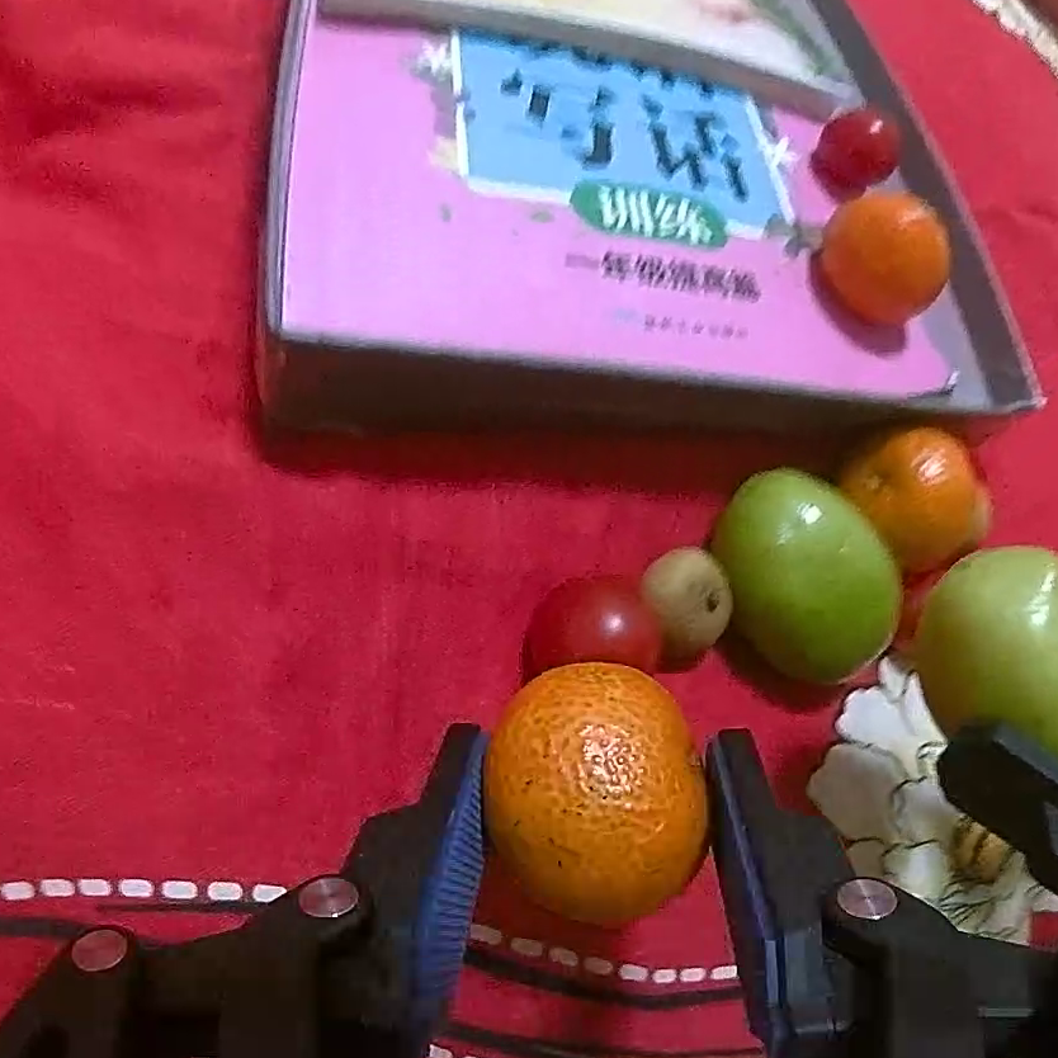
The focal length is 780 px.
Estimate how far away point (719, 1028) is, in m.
0.164
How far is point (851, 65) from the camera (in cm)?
27.9
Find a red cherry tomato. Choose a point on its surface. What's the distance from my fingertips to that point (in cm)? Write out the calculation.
Where the fingertips would meet: pixel (605, 751), depth ≈ 13.1 cm
Red cherry tomato: pixel (591, 620), depth ≈ 15.9 cm
Forward = object depth − fingertip depth = 15.9 − 13.1 = 2.8 cm
Right of the fingertips ≈ -0.3 cm
Down from the fingertips ≈ -2.0 cm
Distance = √(forward² + right² + down²) = √(2.8² + (-0.3)² + (-2.0)²) = 3.5 cm
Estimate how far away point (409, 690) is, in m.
0.152
